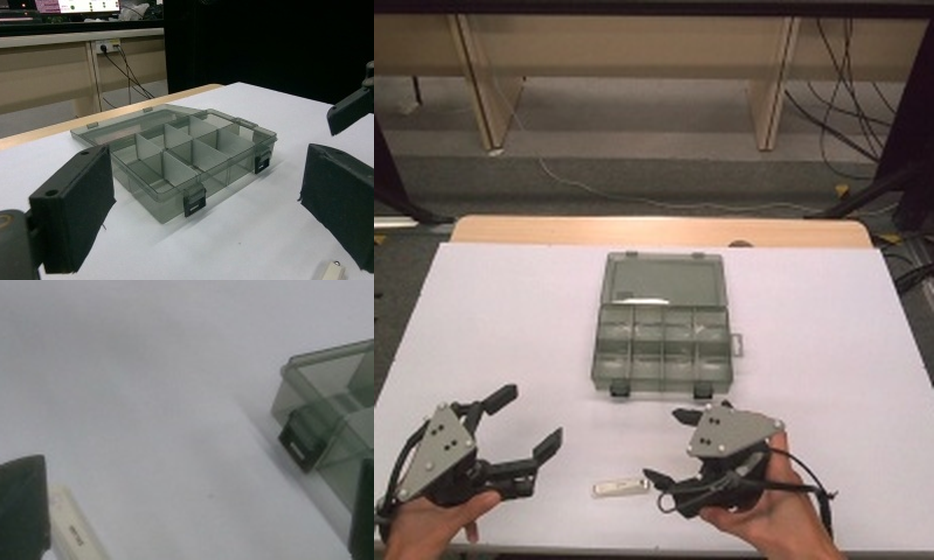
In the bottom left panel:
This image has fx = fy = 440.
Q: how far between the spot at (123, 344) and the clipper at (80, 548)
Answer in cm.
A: ~16 cm
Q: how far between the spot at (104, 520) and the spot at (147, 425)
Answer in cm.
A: ~7 cm
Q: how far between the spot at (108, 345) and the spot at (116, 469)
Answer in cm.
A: ~10 cm
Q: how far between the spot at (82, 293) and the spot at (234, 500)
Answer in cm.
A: ~21 cm
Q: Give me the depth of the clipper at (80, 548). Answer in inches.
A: I'd say 7 in.
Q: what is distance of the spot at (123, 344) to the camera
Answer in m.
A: 0.31 m from the camera.
